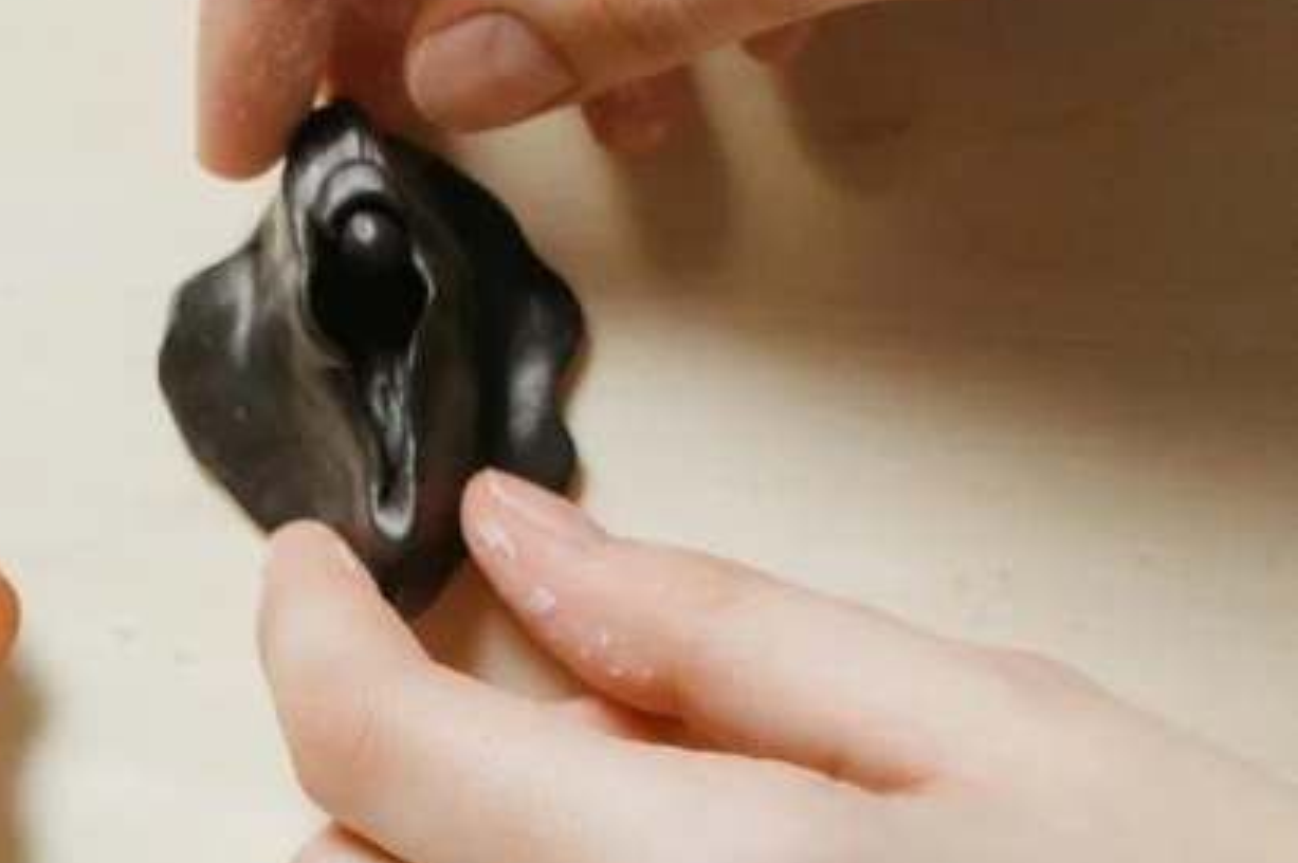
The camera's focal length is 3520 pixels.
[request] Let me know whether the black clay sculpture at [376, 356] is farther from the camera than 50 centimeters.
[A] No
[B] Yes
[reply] A
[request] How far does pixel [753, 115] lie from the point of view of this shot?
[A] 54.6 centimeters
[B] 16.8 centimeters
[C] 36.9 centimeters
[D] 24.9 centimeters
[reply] C
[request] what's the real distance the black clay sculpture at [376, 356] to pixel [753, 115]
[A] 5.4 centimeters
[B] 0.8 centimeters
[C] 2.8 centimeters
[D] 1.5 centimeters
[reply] A
